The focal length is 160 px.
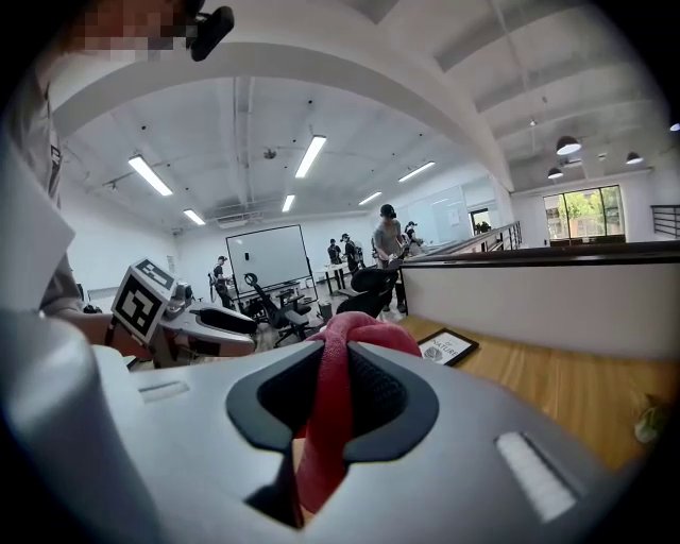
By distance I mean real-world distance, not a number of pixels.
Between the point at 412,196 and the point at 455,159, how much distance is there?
1.886 m

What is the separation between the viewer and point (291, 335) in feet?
7.964

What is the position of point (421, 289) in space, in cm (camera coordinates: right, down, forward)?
(36.2, 10.5, 65.5)

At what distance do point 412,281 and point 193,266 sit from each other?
610.6 centimetres

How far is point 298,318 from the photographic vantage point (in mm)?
1112

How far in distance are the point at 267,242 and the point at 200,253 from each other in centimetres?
382.8

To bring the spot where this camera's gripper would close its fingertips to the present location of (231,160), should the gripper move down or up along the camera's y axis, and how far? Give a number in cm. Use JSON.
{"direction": "up", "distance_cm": 216.6}

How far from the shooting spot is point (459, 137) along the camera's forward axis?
1299 millimetres

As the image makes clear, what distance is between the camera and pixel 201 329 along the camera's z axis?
6.13 inches

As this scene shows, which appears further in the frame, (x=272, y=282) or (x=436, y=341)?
(x=272, y=282)

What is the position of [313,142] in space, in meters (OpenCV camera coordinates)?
(-0.371, -1.845, 2.054)

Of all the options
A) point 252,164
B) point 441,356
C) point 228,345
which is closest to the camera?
point 228,345

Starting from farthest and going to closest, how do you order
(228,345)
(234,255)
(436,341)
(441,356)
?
(234,255), (436,341), (441,356), (228,345)

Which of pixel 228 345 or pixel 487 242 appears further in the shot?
pixel 487 242

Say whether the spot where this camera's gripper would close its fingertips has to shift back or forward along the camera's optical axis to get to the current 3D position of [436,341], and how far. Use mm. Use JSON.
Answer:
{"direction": "forward", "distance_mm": 364}

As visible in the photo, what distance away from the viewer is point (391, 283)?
804mm

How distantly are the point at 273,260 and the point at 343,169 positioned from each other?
3.831m

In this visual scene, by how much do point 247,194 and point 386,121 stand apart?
4262mm

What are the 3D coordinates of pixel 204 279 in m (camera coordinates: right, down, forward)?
(-4.333, 0.467, 4.289)

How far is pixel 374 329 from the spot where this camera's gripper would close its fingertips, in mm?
37

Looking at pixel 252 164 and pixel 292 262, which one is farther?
pixel 252 164

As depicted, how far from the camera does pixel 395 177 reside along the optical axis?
5497 millimetres

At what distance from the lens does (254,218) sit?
4.962 meters

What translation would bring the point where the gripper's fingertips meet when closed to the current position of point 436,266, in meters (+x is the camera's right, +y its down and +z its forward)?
(0.389, -0.051, 0.467)

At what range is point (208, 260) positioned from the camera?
439.1 centimetres

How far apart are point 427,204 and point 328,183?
3.487 m

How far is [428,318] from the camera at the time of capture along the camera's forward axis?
2.097 feet
